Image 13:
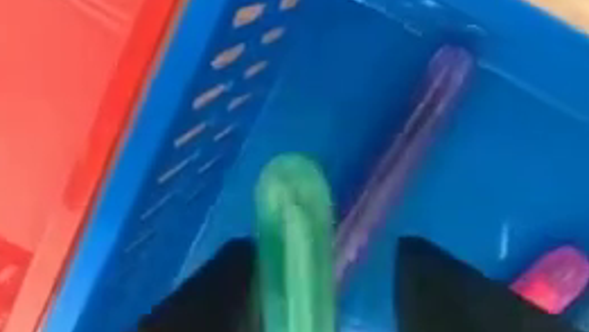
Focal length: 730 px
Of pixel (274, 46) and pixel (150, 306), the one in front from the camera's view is pixel (274, 46).
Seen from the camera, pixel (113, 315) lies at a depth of 13.4 centimeters.
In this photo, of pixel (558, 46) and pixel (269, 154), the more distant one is pixel (269, 154).
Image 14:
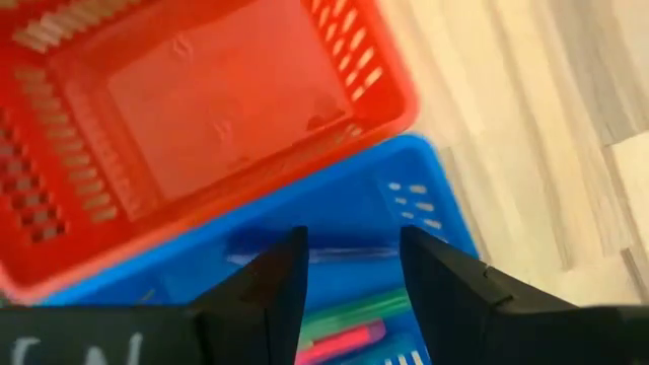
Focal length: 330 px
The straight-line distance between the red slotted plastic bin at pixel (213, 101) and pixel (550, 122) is 16.1 centimeters.
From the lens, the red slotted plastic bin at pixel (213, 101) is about 15.6 centimeters away.
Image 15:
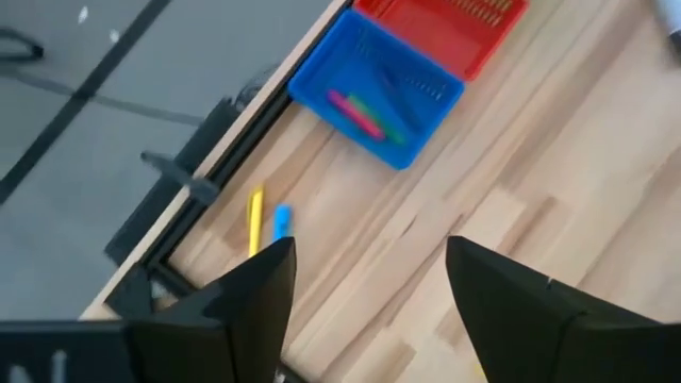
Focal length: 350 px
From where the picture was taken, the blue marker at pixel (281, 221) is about 40.3 centimeters away.
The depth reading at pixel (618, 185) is 38.5 centimeters.
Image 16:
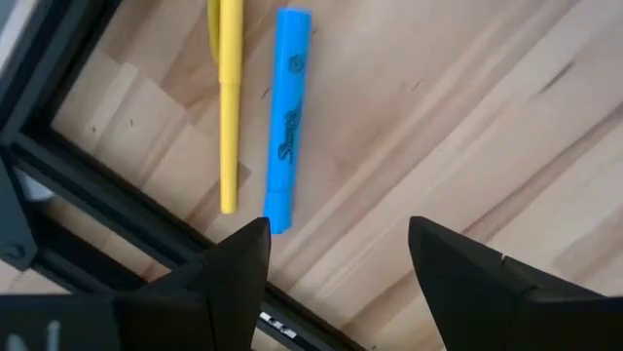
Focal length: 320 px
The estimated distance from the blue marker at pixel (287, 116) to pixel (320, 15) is 5.6 centimeters.
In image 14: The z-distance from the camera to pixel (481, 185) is 15.9 centimeters.
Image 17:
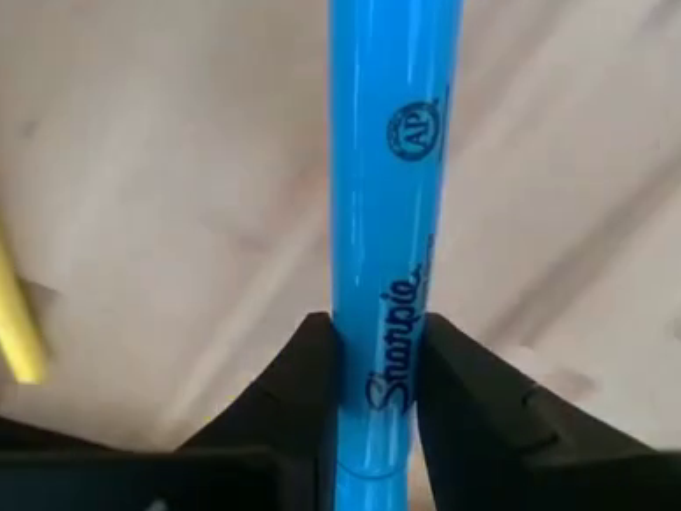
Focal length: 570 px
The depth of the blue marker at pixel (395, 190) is 8.2 centimeters.
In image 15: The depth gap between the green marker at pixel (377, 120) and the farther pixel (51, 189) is 93.2 centimeters.
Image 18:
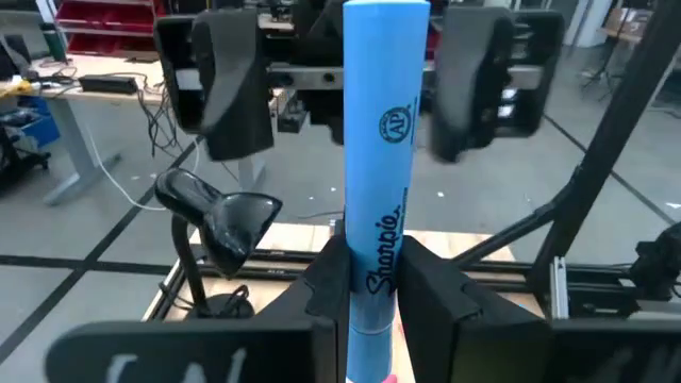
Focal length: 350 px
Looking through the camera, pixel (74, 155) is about 238.9 centimeters away.
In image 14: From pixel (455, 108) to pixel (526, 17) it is 5.2 centimeters.
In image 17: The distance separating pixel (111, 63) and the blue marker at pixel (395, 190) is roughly 8.3 centimeters.
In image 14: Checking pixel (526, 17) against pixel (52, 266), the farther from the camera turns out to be pixel (526, 17).
